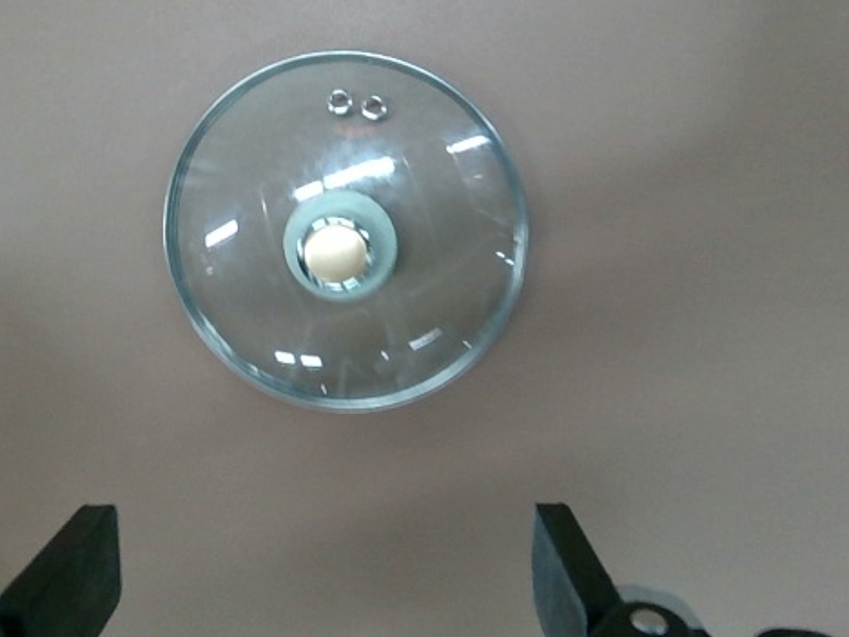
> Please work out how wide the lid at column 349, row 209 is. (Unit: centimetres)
24 centimetres
